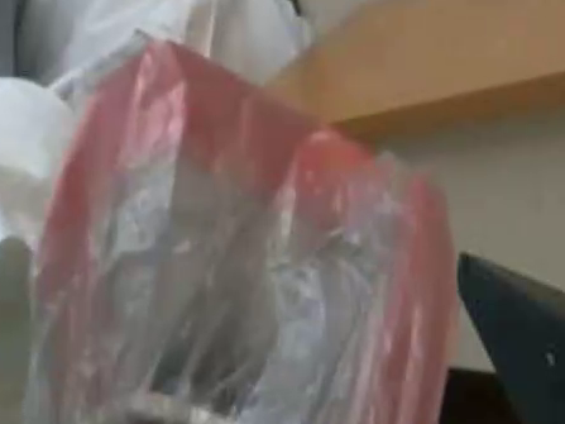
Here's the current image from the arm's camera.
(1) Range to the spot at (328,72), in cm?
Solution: 58.5 centimeters
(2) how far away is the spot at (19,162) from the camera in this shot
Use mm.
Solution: 382 millimeters
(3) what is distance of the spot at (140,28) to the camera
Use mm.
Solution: 665 millimeters
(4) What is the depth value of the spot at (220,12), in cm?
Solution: 75.5 centimeters
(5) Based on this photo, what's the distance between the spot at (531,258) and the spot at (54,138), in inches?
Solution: 13.1 inches
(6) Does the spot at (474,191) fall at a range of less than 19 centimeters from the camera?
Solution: no
